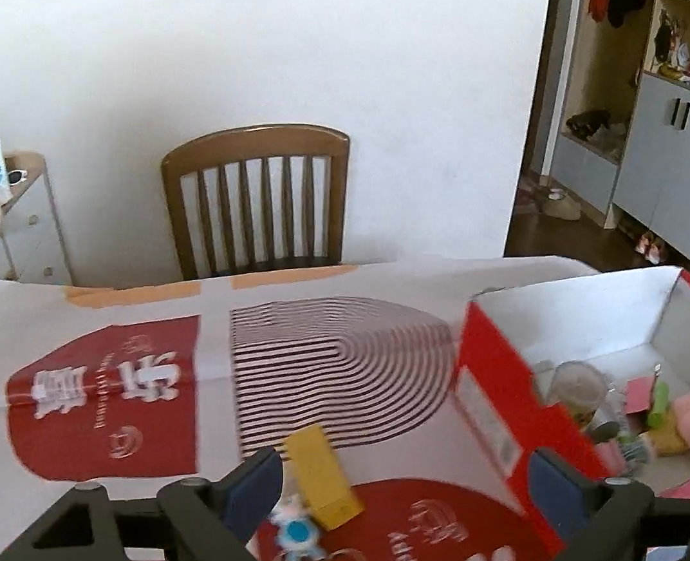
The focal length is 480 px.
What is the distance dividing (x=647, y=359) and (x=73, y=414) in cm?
61.5

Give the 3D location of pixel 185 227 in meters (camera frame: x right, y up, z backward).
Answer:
(-0.388, 0.135, -1.123)

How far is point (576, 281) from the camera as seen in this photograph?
405 millimetres

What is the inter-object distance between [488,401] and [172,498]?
0.320m

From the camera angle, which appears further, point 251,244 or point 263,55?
point 251,244

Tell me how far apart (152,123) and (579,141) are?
2.518 meters

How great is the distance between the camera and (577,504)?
0.309 feet

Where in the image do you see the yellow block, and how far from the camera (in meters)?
[323, 478], 0.318 meters

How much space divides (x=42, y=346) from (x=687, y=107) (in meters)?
2.516

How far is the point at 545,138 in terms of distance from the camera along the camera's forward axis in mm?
2879

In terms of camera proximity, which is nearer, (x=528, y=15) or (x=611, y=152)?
(x=528, y=15)

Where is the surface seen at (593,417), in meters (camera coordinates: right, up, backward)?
(0.209, -0.113, -0.357)

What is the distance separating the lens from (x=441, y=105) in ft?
3.921

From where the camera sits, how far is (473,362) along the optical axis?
1.257 ft

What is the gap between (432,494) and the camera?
13.35 inches

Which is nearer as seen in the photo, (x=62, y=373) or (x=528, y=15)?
(x=62, y=373)

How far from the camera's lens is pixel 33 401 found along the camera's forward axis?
0.406 meters

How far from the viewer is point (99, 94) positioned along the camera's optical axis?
0.982 metres
